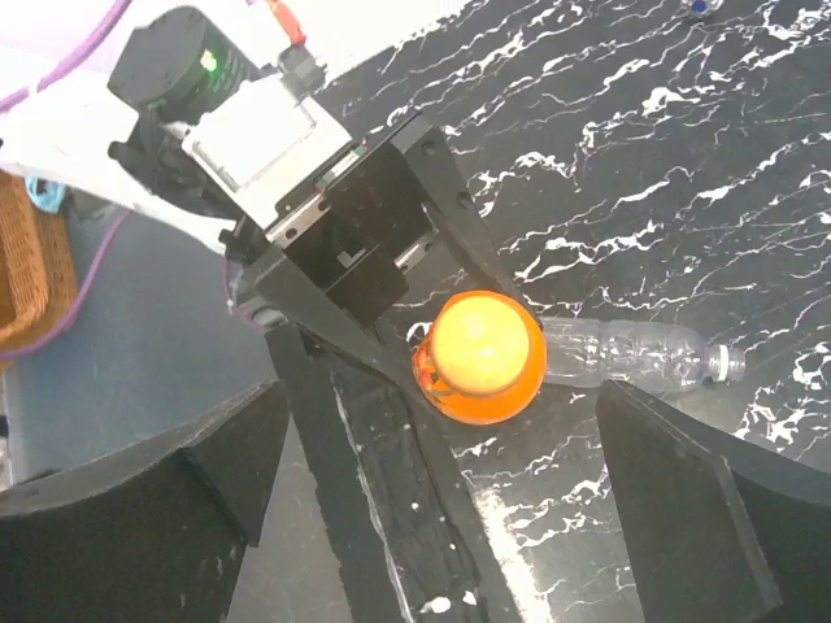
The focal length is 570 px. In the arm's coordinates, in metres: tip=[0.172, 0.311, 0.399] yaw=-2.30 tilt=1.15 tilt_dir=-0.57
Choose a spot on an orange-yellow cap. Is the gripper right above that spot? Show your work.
Orange-yellow cap: pixel (495, 360)
Spot straight below the gripper: (590, 437)
Gap right in the image ≈ -0.002 m
Gap up in the image ≈ 0.019 m
Image right, in the arm's axes = (cos(yaw), sin(yaw)) = (cos(-2.30), sin(-2.30)) = (-0.666, -0.746)
Image up, in the arm's axes = (-sin(yaw), cos(yaw)) = (0.746, -0.666)
Move = gap right × image right + gap up × image up = -0.002 × (-0.666, -0.746) + 0.019 × (0.746, -0.666) = (0.016, -0.011) m
Target = tip + move = (0.172, 0.311) + (0.016, -0.011) = (0.188, 0.300) m
Length of the move = √(0.016² + (-0.011)²) = 0.019 m
Lined up (within 0.02 m)? 0.019 < 0.02, so yes
